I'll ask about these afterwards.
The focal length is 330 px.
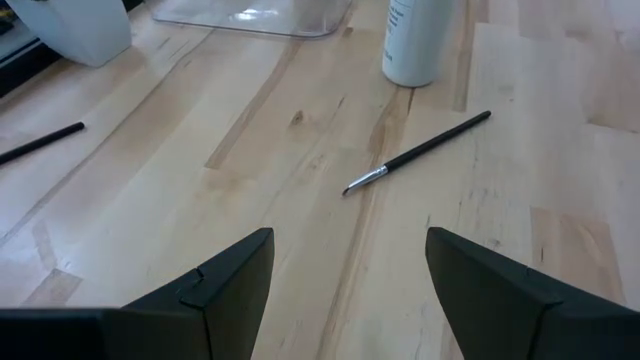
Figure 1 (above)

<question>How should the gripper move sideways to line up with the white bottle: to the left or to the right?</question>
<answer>right</answer>
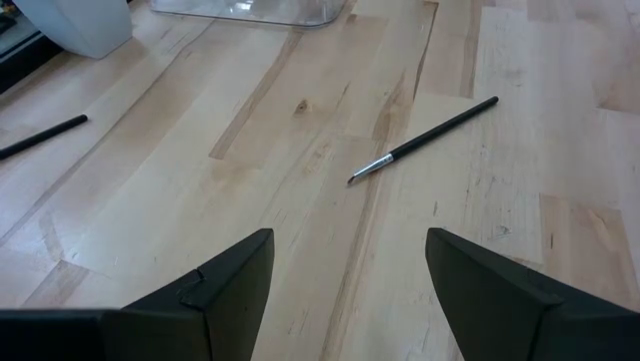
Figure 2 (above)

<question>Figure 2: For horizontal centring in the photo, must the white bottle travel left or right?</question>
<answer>right</answer>
